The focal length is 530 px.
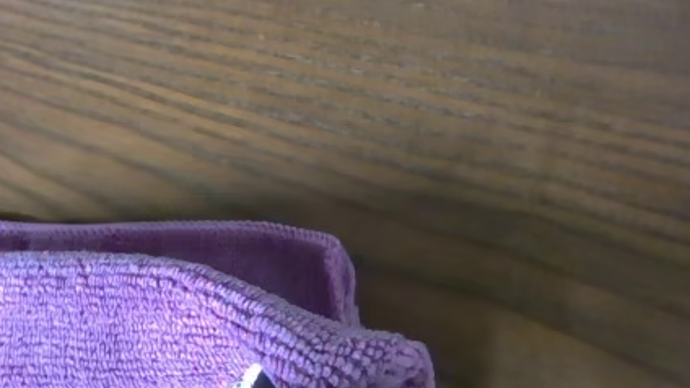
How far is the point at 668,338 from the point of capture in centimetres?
14.5

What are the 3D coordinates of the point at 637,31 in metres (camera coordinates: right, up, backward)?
(0.085, 0.047, -0.164)

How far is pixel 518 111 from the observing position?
6.49 inches

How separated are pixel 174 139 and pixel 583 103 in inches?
5.18

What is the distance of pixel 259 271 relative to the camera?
0.518 feet

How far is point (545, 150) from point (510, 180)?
13mm

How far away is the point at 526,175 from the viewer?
16.0 centimetres

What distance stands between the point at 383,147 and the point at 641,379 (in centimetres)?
9.4

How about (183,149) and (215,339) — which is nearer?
(215,339)

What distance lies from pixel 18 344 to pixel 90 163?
7.4cm

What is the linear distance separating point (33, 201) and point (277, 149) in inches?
3.84

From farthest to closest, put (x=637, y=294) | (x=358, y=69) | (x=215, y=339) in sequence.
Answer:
(x=358, y=69) → (x=637, y=294) → (x=215, y=339)

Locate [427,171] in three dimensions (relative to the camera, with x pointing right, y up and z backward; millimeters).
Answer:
(25, 7, -166)

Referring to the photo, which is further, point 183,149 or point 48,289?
point 183,149

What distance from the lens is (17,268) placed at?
14.0 centimetres

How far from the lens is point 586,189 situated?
0.514 feet

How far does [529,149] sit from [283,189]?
0.249ft

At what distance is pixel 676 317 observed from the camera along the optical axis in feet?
0.480

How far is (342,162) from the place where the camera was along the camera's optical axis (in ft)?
0.561

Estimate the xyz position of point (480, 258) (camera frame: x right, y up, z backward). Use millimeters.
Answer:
(39, -19, -158)

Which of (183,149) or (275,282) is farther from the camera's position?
(183,149)

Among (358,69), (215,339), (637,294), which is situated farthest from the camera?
(358,69)

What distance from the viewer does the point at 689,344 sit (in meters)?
0.144
